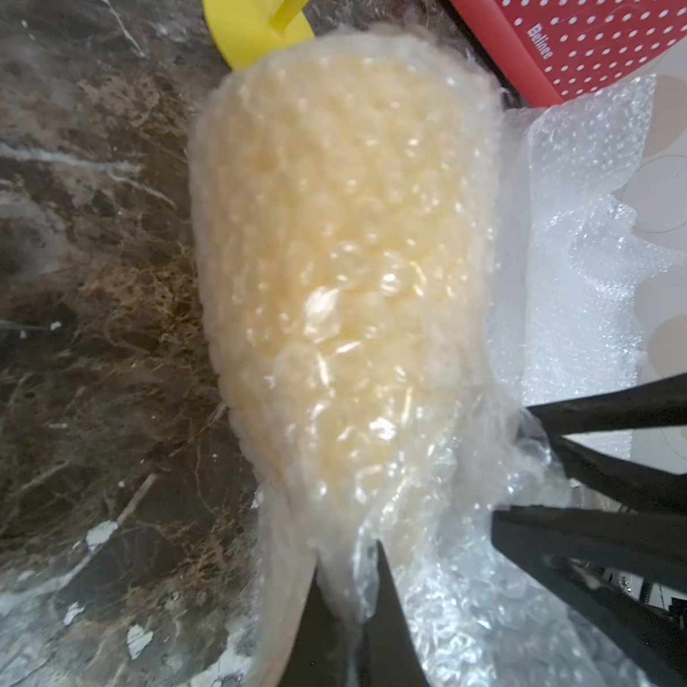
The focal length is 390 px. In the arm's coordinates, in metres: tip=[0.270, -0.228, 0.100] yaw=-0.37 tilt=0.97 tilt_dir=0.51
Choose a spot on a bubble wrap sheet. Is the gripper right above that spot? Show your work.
Bubble wrap sheet: pixel (344, 141)
Going straight down, the gripper lands at: (201, 511)
Offset right in the picture: about -0.029 m (measured parallel to the ground, though from here the point appears right of the landing spot)
Offset up in the picture: about 0.079 m
Picture right, in the arm's axes = (cos(yaw), sin(yaw)) = (cos(-0.37), sin(-0.37)) = (0.932, -0.362)
Picture up, in the arm's axes = (-sin(yaw), cos(yaw)) = (0.362, 0.932)
Move = offset right * picture right + offset up * picture up = -0.029 * (0.932, -0.362) + 0.079 * (0.362, 0.932) = (0.002, 0.084) m
New position = tip + move = (0.270, -0.228) + (0.002, 0.084) = (0.272, -0.144) m
Distance to move = sqrt(0.002^2 + 0.084^2) = 0.084 m
Lined up (within 0.02 m)? 0.084 >= 0.02, so no
